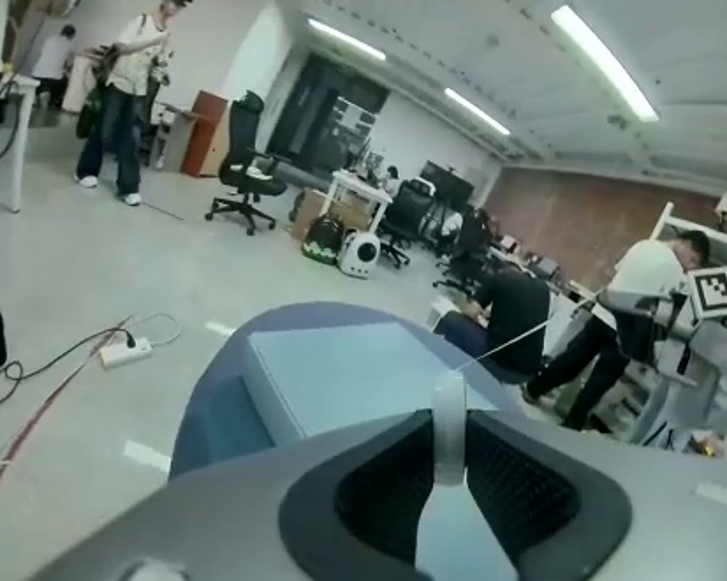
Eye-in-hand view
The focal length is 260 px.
What's the depth to the surface at (611,229)? -> 2.29 metres
What's the length of the vector from the surface at (511,74) to the surface at (557,196)? -> 2.06 metres
Depth comparison between the surface at (604,432) and the surface at (511,74): which is farther? -> the surface at (511,74)
Check if the surface at (557,196) is closer to camera than the surface at (643,143). -> no
need distance the surface at (604,432) to the surface at (500,337) -> 1.24 metres
depth from camera for the surface at (574,154) -> 3.13 metres
